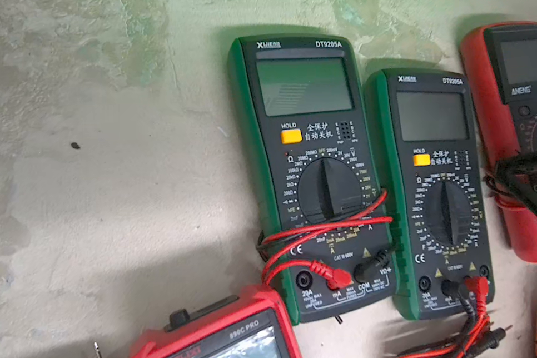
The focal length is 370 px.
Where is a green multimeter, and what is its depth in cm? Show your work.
Location: (421, 112)
Endpoints: (416, 69), (445, 316)
Apparent size = sqrt((445 - 416)**2 + (316 - 69)**2) = 249 px
Real size ~ 16.4 cm
Depth = focal length * real size / apparent size = 370 * 16.4 / 249 = 24.4 cm
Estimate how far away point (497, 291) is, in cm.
30.7
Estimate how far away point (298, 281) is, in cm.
21.2
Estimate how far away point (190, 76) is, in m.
0.238
